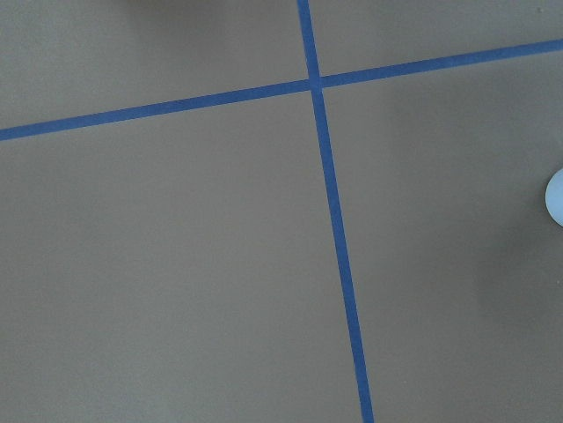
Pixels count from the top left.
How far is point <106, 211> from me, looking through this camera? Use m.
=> Its depth is about 0.367m.
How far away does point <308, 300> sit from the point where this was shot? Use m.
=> Its depth is about 0.368m.
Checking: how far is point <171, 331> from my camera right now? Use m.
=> The depth is 0.370m.
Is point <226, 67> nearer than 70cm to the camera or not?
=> Yes.
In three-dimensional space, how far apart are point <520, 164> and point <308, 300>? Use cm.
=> roughly 22.4cm
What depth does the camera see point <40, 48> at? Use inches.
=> Approximately 14.3in.
